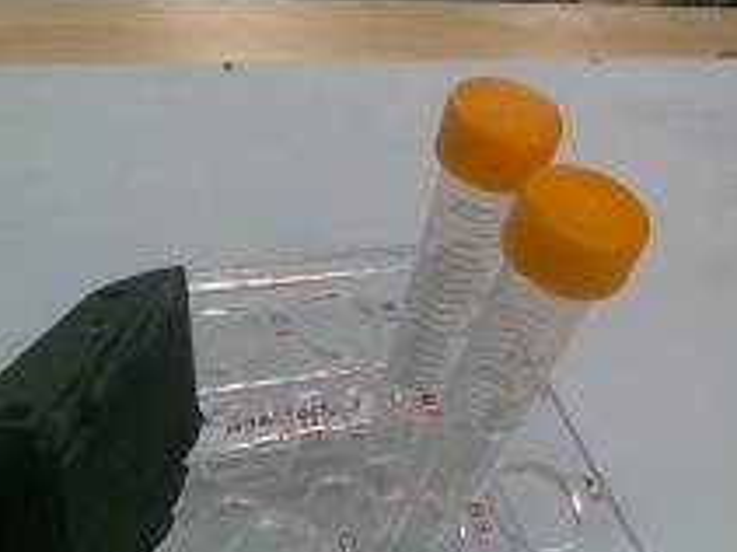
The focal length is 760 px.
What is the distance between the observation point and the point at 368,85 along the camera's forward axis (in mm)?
357

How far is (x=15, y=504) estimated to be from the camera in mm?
64

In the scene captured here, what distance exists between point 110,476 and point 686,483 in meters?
0.205

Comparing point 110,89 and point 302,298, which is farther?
point 110,89

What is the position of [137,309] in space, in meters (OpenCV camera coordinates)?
(-0.025, 0.004, 0.082)

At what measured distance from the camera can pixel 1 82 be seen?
310 millimetres

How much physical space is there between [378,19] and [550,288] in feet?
1.214

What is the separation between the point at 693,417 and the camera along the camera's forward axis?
24.8 centimetres

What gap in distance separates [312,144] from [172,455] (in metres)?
0.244

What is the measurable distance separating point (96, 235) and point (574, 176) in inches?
7.42

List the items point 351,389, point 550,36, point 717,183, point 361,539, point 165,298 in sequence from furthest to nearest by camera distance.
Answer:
1. point 550,36
2. point 717,183
3. point 351,389
4. point 361,539
5. point 165,298

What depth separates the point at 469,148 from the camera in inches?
5.02

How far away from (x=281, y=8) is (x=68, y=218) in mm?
225

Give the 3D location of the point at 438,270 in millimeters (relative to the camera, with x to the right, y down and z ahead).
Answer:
(14, -1, 148)

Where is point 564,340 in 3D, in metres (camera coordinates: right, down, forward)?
(0.033, 0.011, 0.126)

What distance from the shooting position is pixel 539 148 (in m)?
0.126

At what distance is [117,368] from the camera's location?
0.239 ft

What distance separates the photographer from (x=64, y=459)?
0.064 meters

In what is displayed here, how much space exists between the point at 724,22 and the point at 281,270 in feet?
1.652

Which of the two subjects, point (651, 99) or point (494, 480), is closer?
point (494, 480)

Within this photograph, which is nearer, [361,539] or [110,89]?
[361,539]

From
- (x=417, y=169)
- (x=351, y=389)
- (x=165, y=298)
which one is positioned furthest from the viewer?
(x=417, y=169)

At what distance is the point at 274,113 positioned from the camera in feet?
1.078
